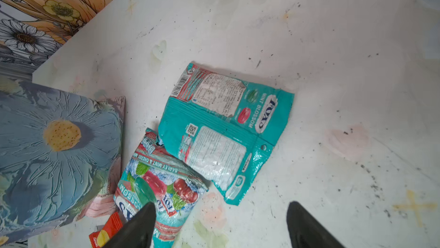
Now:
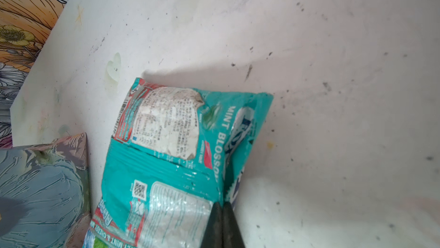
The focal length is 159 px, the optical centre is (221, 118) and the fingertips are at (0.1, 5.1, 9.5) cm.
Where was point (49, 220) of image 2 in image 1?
[103, 149]
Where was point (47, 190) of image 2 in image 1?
[104, 127]
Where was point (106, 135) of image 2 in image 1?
[146, 98]
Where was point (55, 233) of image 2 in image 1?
[105, 160]
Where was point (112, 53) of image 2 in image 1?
[159, 39]
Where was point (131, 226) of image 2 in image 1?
[182, 150]
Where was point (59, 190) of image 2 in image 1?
[110, 130]
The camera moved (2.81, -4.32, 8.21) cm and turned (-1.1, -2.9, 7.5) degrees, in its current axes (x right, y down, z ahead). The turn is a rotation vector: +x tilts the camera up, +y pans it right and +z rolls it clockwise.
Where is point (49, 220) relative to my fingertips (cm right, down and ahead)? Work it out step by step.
In image 1: (103, 149)
Lens distortion: small
Without the rotation = (103, 149) rotated by (1.1, 2.9, -7.5) degrees = (120, 159)
Shift in x = 120 - 49 = 71 px
Pixels from centre = 120 - 221 = -101 px
Depth = (focal length × move right - pixels from centre × move ahead) / shift = (159 × 2.81 - (-101) × 8.21) / 71 = (446.79 - (-829.21)) / 71 = 1276 / 71 = 18.0 cm
Right of the camera ≈ -19.7 cm
Down from the camera ≈ 10.8 cm
From the fingertips = (right, down, depth) - fingertips = (-19.7, 10.8, 18.0) - (0.1, 5.1, 9.5) = (-19.8, 5.7, 8.5) cm
If I closed now, would that point be between the fingertips? no
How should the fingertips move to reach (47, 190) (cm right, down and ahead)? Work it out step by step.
In image 1: (104, 127)
Lens distortion: small
Without the rotation = (104, 127) rotated by (1.1, 2.9, -7.5) degrees = (118, 138)
Shift in x = 118 - 47 = 71 px
Pixels from centre = 118 - 221 = -103 px
Depth = (focal length × move right - pixels from centre × move ahead) / shift = (159 × 2.81 - (-103) × 8.21) / 71 = (446.79 - (-845.63)) / 71 = 1292.42 / 71 = 18.2 cm
Right of the camera ≈ -20.1 cm
Down from the camera ≈ 7.7 cm
From the fingertips = (right, down, depth) - fingertips = (-20.1, 7.7, 18.2) - (0.1, 5.1, 9.5) = (-20.2, 2.6, 8.7) cm
If I closed now, would that point be between the fingertips? no
